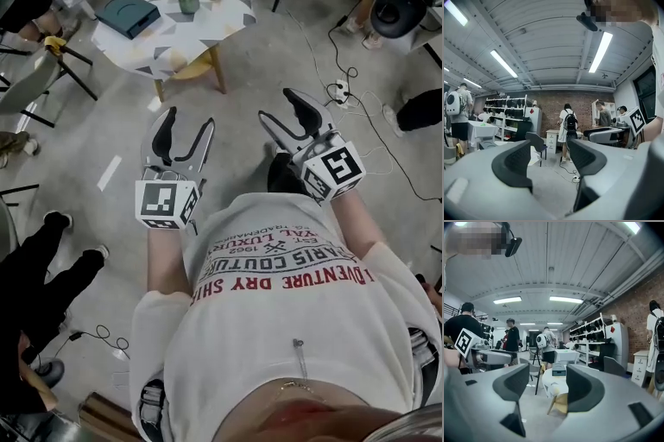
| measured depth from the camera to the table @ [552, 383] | 1.7 feet |
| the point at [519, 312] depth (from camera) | 11.5 feet |
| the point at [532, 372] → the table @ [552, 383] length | 2.5 feet |
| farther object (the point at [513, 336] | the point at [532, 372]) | the point at [513, 336] |
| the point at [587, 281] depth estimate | 5.5 feet |
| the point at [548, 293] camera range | 7.6 feet |
